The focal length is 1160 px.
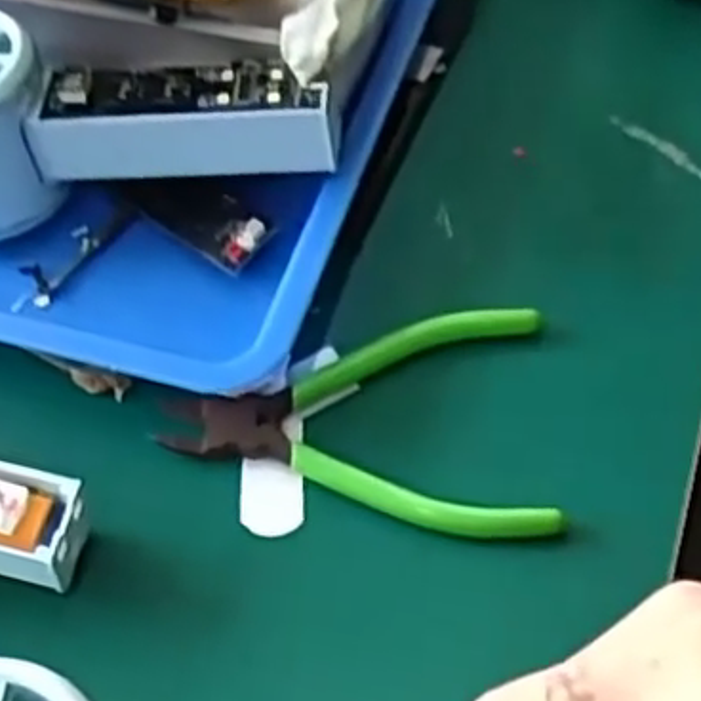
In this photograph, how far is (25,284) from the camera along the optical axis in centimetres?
39.5

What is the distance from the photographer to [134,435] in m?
0.366

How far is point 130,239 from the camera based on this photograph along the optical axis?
1.325 feet

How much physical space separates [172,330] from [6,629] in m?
0.113

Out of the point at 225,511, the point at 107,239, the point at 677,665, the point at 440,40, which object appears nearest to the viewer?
the point at 677,665

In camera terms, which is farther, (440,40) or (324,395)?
(440,40)

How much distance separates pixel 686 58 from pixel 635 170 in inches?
2.45

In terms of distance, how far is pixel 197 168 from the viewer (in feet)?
1.267

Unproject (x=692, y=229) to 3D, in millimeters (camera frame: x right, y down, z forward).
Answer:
(118, -42, 408)

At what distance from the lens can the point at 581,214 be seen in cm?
41.7

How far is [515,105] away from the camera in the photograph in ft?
1.428

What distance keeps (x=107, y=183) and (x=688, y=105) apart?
215 millimetres

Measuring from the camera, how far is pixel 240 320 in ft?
1.305

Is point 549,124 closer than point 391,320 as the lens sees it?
No

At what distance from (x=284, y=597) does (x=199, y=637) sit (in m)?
0.028

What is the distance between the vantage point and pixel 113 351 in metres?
0.352

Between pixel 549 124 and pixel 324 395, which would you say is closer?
pixel 324 395

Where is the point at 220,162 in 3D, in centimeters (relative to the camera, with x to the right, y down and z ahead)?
(-4.3, -6.2, 38.3)

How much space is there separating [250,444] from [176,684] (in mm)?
75

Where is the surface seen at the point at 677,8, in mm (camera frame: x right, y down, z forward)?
(130, -136, 472)

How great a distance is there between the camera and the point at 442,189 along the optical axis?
0.419 metres

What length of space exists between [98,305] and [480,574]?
0.156 m

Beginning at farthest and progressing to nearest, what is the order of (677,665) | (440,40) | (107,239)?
(440,40) > (107,239) > (677,665)
